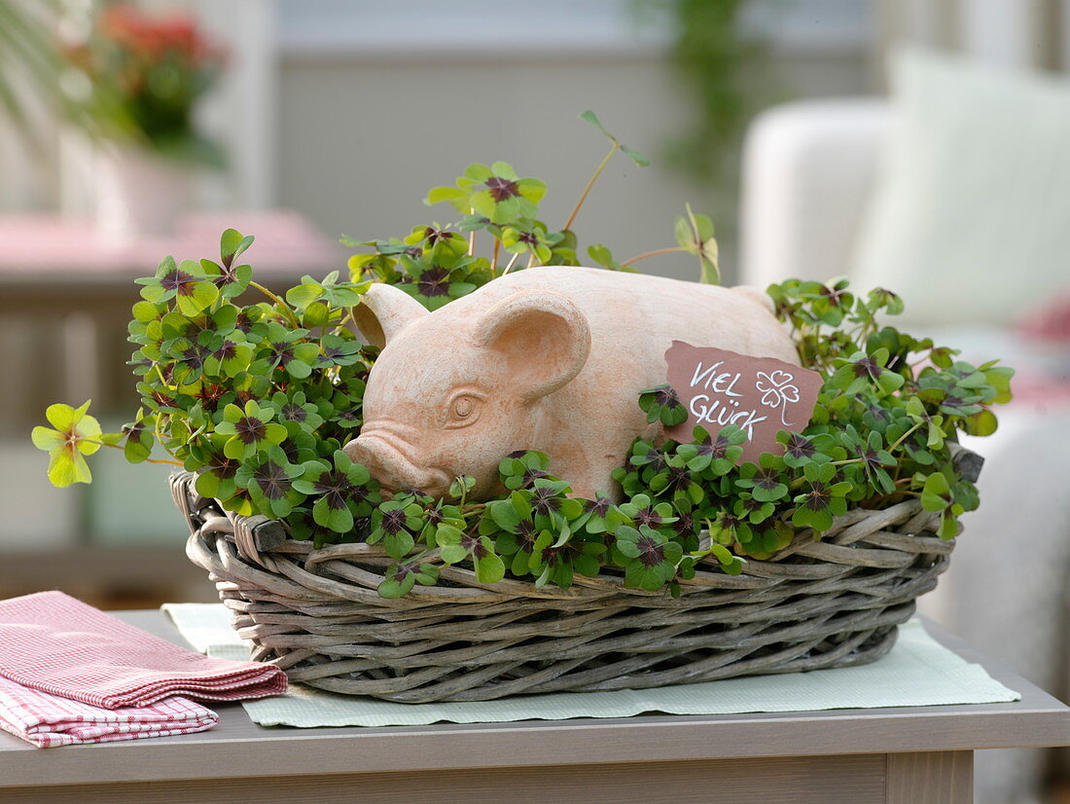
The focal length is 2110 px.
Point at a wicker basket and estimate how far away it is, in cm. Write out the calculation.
Pixel: (562, 623)
Edge pixels: (235, 618), (931, 586)
Size in pixels = sqrt((931 - 235)^2 + (618 - 586)^2) = 697 px
True size: about 35.5 cm
Distance = focal length * true size / size in pixels = 2110 * 35.5 / 697 = 107.5 cm
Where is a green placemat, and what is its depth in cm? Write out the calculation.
Pixel: (748, 693)
Edge pixels: (183, 635), (1017, 699)
Size in pixels = sqrt((1017 - 183)^2 + (699 - 635)^2) = 836 px
True size: about 43.5 cm
Distance = focal length * true size / size in pixels = 2110 * 43.5 / 836 = 109.8 cm
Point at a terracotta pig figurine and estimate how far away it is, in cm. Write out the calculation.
Pixel: (535, 373)
Edge pixels: (345, 447), (772, 314)
Size in pixels = sqrt((772 - 345)^2 + (447 - 314)^2) = 447 px
True size: about 23.1 cm
Distance = focal length * true size / size in pixels = 2110 * 23.1 / 447 = 109.0 cm
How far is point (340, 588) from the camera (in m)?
1.034
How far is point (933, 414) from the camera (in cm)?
115.4
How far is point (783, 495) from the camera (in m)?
1.058
